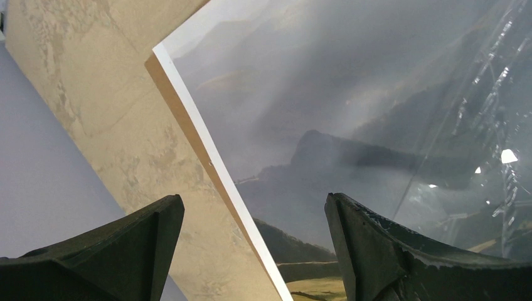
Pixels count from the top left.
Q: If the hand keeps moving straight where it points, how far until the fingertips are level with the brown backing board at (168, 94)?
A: Roughly 103 millimeters ahead of the tips.
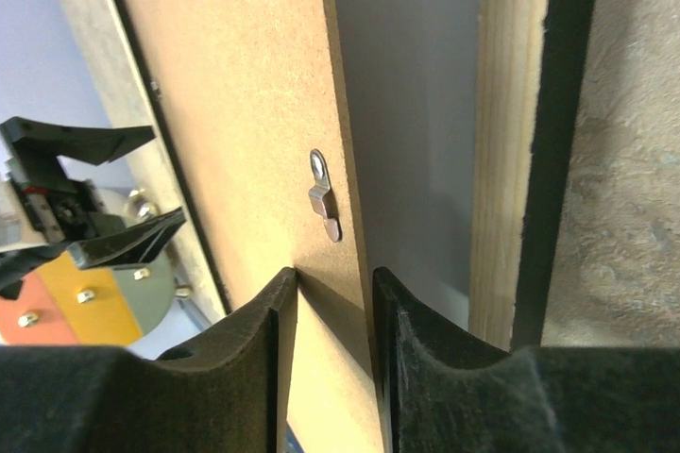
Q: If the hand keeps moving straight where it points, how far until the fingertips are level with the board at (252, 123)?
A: Roughly 37 millimeters ahead of the tips.
